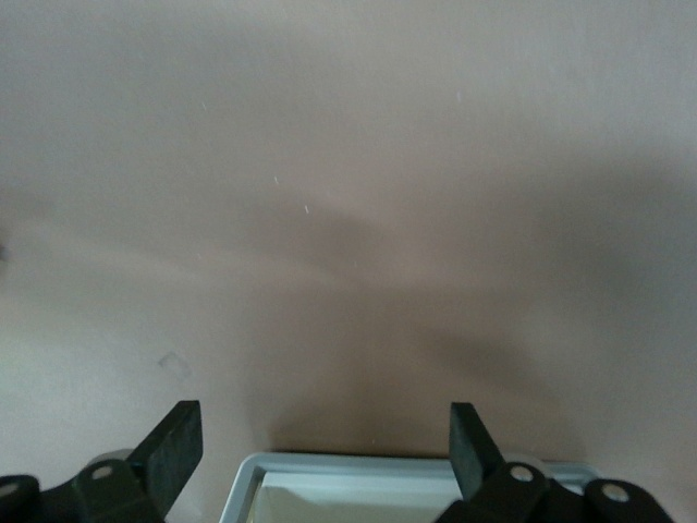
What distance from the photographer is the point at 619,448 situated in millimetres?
318

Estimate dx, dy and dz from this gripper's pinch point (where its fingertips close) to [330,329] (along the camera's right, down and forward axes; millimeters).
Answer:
(-5, -17, 138)

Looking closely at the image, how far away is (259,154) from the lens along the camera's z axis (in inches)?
10.05

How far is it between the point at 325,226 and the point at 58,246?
0.644 feet

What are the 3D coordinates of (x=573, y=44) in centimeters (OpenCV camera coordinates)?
(11.3, -11.3, 21.3)

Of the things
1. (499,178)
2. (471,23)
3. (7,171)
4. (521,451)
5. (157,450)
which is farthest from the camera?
(521,451)

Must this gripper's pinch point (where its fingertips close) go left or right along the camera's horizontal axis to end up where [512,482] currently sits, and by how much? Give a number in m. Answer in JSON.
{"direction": "right", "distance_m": 0.049}

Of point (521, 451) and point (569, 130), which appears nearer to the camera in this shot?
point (569, 130)

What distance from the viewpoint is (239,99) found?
0.243 metres

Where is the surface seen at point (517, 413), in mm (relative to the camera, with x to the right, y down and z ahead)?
(125, 111, 315)

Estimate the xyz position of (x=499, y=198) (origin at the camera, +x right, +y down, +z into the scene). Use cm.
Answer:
(8.7, -4.0, 25.0)

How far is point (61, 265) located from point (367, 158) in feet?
0.781

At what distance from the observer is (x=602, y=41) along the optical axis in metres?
0.211

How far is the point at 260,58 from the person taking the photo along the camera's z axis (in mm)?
233

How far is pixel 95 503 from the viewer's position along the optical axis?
3.70 inches

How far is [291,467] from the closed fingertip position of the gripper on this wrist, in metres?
0.209

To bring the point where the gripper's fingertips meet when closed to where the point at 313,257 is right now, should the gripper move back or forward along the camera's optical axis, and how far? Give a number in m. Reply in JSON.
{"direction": "forward", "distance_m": 0.116}

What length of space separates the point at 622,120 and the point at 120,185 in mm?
302

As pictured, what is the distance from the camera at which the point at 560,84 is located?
0.221m

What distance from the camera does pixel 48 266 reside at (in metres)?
0.309

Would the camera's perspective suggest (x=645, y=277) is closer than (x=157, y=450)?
No

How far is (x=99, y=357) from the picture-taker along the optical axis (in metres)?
0.341

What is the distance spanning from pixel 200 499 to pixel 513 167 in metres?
0.402

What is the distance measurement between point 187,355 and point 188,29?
226 mm

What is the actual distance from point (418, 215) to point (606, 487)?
0.183 m

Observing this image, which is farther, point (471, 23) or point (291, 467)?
point (291, 467)

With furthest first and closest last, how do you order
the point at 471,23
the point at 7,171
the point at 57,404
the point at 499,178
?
the point at 57,404, the point at 7,171, the point at 499,178, the point at 471,23
